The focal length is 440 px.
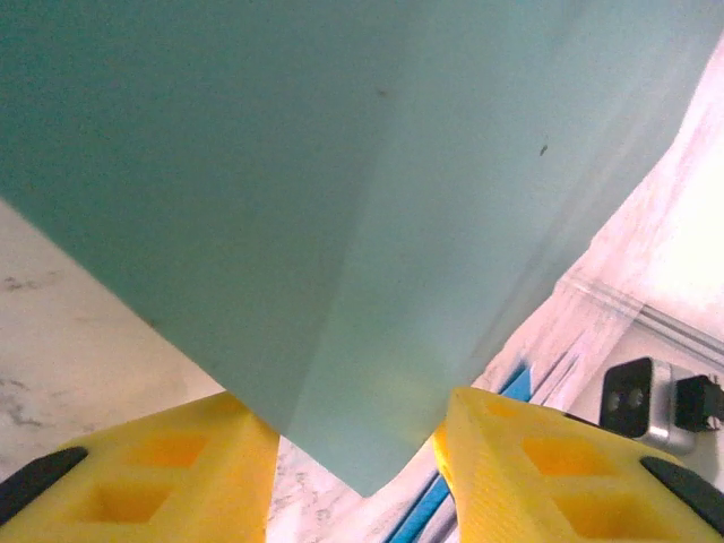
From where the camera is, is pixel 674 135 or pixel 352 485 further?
pixel 674 135

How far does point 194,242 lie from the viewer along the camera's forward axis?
76 millimetres

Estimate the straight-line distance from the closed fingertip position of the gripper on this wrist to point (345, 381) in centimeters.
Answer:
3.6

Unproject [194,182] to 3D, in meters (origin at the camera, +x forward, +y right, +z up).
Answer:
(0.070, -0.027, 0.014)

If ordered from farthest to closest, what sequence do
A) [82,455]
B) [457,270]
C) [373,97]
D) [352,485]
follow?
[352,485] > [457,270] > [373,97] > [82,455]

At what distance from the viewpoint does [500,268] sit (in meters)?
0.18

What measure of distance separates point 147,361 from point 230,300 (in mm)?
18

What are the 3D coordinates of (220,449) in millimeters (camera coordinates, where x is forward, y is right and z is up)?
(65, -21, -26)

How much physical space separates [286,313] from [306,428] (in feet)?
0.15

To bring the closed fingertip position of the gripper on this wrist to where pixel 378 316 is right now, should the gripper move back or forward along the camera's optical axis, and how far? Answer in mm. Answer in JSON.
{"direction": "forward", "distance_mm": 30}

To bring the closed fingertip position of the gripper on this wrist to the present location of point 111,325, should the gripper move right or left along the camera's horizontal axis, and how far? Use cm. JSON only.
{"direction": "left", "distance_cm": 4.2}

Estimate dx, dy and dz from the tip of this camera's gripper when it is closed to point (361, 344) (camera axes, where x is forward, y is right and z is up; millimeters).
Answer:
(31, -1, 8)

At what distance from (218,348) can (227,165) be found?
38 millimetres

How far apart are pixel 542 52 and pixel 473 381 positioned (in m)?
0.17

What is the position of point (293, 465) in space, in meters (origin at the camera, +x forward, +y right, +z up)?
(0.143, -0.022, -0.064)

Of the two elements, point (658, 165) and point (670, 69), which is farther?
point (658, 165)

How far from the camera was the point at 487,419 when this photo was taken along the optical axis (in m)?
0.07

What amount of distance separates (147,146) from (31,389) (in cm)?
4.2

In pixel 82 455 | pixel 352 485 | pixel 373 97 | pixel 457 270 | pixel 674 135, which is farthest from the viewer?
pixel 674 135

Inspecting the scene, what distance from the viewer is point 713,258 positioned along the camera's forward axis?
62.3 cm

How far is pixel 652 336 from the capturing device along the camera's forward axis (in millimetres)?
800

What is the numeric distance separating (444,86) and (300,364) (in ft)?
0.24

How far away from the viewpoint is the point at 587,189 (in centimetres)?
21.2

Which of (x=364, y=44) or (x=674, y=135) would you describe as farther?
(x=674, y=135)

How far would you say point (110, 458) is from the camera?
0.06 m

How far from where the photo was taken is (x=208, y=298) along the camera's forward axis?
3.25 inches

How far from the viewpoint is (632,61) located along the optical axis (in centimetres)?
17.3
